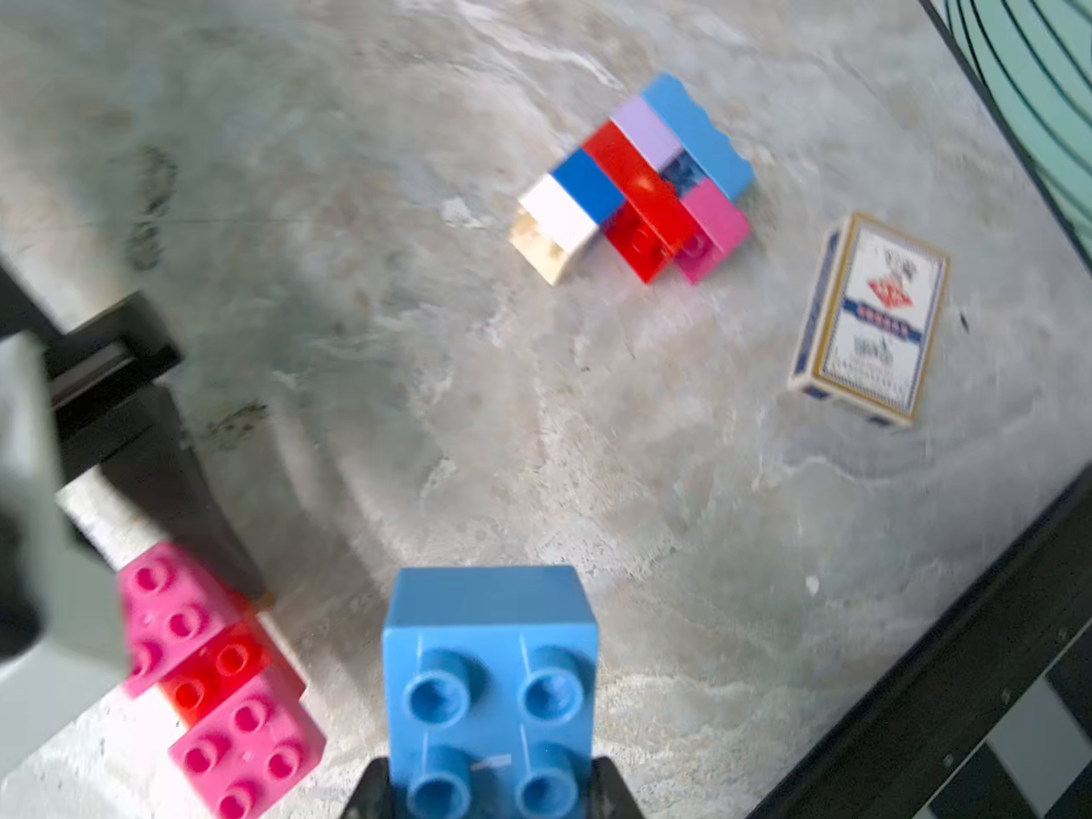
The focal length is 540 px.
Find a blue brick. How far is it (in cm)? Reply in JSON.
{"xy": [490, 631], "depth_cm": 7.9}
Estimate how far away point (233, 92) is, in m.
0.253
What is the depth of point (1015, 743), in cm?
23.6
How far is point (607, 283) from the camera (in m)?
0.270
